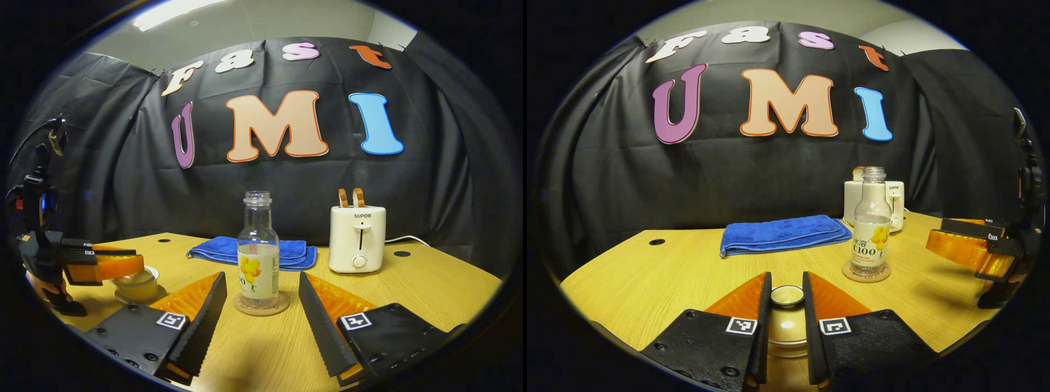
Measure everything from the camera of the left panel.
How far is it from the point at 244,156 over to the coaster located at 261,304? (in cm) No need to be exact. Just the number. 57
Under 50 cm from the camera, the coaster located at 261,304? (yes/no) yes
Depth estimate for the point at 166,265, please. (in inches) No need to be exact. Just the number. 16
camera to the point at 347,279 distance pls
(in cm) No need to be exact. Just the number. 31
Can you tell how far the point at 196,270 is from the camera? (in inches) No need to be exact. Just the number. 15
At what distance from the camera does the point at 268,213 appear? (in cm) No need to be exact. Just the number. 24
